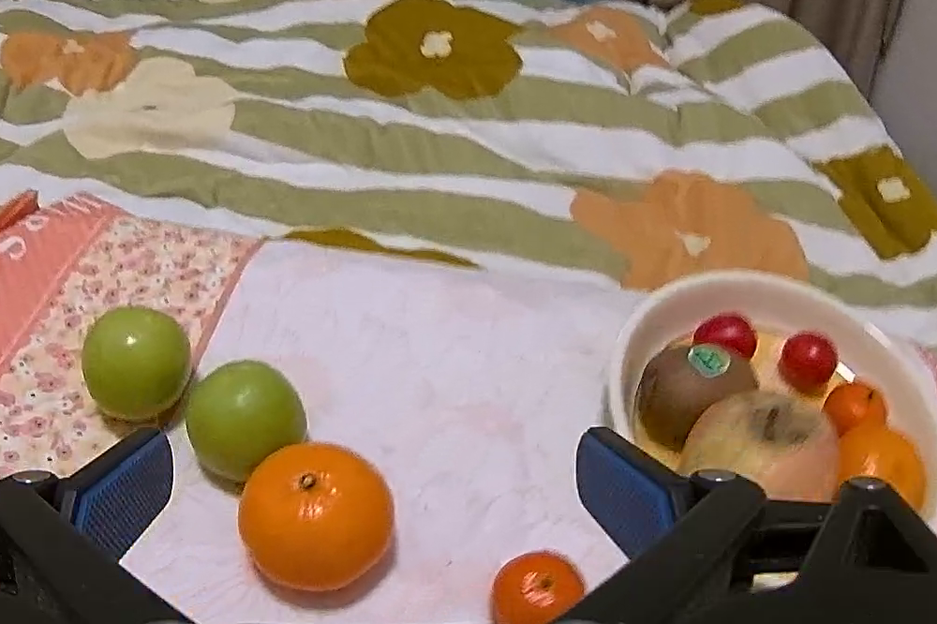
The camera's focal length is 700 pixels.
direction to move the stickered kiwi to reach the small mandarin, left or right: left
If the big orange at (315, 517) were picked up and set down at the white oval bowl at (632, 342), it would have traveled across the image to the right.
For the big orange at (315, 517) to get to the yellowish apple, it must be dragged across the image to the right.
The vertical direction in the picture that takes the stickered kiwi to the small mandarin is down.
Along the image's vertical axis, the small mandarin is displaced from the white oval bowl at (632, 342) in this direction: down.
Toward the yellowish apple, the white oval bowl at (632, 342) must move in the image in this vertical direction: down.
